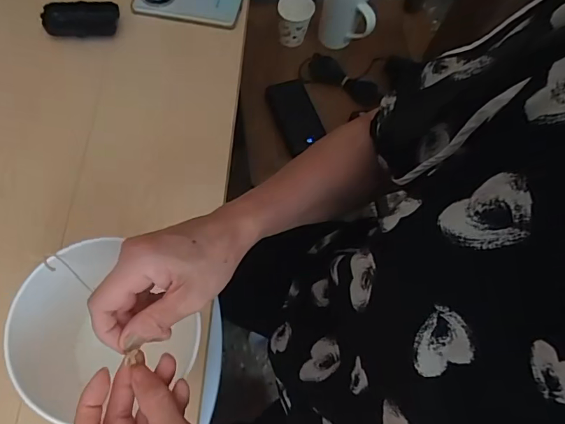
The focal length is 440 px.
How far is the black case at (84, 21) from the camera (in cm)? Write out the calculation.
Opposite edges: (41, 20), (119, 20)
Physical span ≈ 11.7 cm
Span in pixels = 119 − 41 = 78 px
Depth = focal length × physical span ÷ span in pixels = 440 × 11.7 ÷ 78 = 66.0 cm
